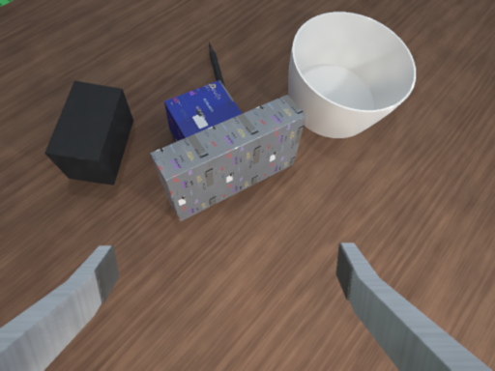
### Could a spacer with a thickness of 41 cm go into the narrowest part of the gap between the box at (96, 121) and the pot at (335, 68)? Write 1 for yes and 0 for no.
0

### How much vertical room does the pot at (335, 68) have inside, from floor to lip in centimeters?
~8 cm.

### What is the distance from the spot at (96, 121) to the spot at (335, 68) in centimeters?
~35 cm.

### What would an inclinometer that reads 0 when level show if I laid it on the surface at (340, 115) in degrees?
~84°.

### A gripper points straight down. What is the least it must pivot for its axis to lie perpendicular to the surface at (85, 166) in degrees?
~90°.

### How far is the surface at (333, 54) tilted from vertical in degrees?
~13°.

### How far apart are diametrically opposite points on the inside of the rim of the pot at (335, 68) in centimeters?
~15 cm.

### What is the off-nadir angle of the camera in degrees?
~23°.

